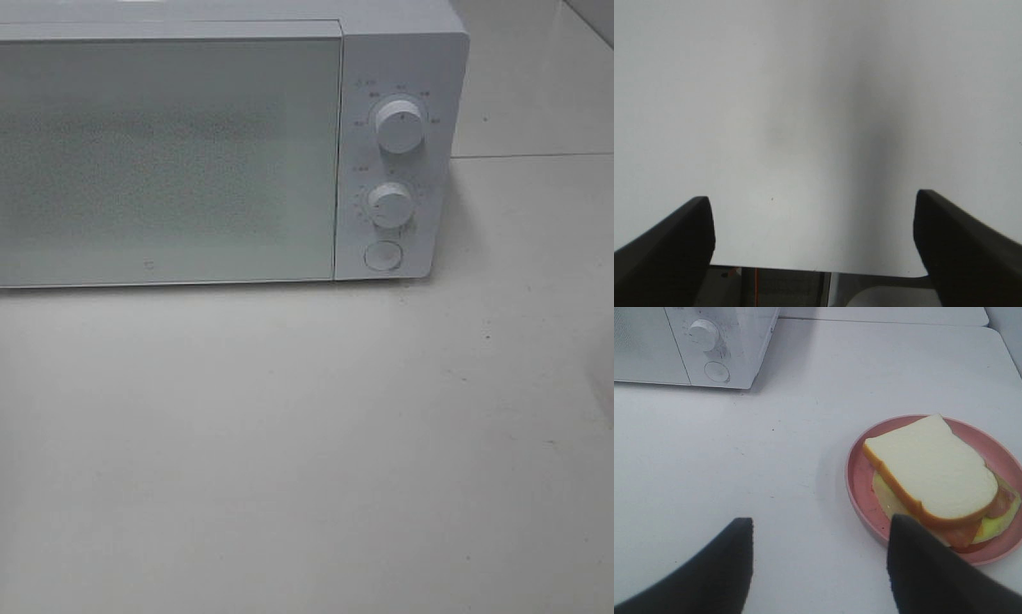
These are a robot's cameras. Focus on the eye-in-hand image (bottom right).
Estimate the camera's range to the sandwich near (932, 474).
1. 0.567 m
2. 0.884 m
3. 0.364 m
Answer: 3. 0.364 m
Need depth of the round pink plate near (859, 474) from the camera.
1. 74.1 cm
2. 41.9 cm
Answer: 2. 41.9 cm
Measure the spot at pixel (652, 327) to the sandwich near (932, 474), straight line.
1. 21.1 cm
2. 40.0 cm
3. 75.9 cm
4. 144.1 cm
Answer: 2. 40.0 cm
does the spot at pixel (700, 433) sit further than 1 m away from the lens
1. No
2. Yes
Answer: 1. No
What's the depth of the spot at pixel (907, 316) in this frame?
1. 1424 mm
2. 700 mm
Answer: 2. 700 mm
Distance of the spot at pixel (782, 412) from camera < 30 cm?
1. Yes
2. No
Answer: 2. No
